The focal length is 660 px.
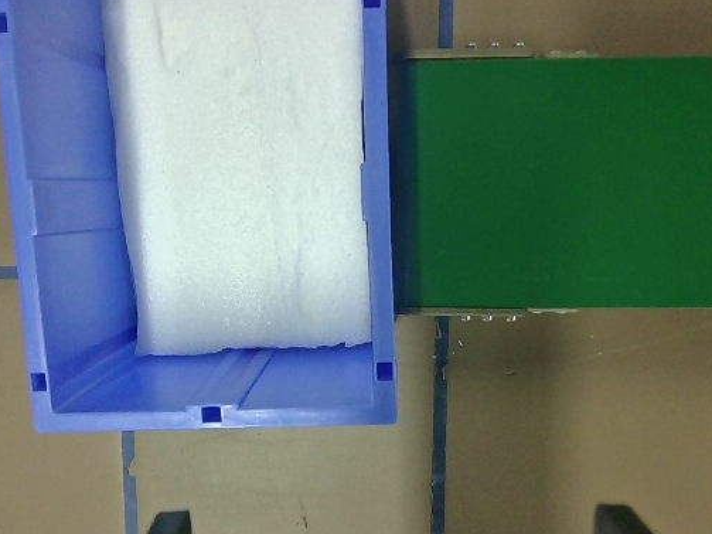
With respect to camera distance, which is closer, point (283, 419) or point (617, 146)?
point (283, 419)

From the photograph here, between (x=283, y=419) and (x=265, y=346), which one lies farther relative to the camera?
(x=265, y=346)

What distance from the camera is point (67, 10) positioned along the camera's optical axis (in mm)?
394

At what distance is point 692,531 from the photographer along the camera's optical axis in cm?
49.6

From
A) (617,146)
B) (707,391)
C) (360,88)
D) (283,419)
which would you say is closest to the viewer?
(283,419)

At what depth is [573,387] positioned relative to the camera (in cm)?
48.5

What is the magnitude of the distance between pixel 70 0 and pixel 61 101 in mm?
65

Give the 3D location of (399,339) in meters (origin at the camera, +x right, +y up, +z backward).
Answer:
(0.032, -0.053, -0.483)

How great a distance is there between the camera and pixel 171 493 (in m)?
0.502

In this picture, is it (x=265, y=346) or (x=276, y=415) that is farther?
(x=265, y=346)

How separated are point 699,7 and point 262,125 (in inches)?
12.00

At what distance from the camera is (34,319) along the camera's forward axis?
0.349 meters

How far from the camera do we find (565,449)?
1.609 ft

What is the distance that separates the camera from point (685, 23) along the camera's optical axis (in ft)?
1.493

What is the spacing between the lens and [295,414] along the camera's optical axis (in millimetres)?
348

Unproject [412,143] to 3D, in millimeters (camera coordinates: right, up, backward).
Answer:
(34, 74, -401)

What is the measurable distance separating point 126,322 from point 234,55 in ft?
0.636

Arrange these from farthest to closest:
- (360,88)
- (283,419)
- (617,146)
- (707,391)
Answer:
(707,391), (360,88), (617,146), (283,419)

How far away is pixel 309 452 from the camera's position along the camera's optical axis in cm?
49.5

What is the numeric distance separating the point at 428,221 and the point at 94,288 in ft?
0.697

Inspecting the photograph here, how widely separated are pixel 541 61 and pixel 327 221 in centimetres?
16.4

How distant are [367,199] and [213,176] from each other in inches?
5.77

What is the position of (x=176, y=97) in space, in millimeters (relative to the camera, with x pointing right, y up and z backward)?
(-119, 112, -436)
